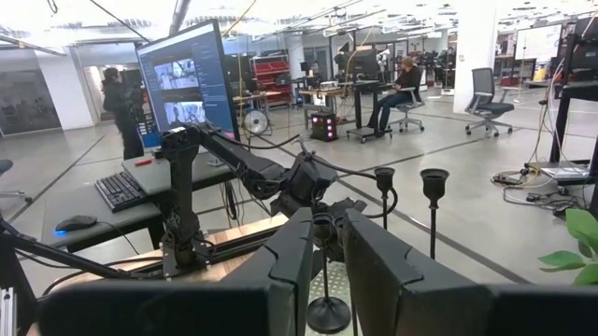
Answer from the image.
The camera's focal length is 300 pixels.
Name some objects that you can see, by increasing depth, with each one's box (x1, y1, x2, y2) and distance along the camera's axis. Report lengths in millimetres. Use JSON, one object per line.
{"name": "black computer mouse", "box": [55, 216, 97, 232], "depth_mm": 973}
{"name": "computer monitor", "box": [136, 20, 240, 140], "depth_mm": 1149}
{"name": "black computer keyboard", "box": [95, 172, 149, 213], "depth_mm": 1204}
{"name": "whiteboard", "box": [516, 24, 562, 61], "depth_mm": 4184}
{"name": "computer monitor", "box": [347, 49, 379, 77], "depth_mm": 4770}
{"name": "gray office chair", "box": [392, 87, 425, 133], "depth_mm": 4854}
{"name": "gray office chair", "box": [465, 68, 514, 137], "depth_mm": 4910}
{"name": "black computer tower", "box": [311, 112, 338, 142], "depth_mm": 5179}
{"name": "round floor fan", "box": [244, 110, 269, 134], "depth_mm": 5713}

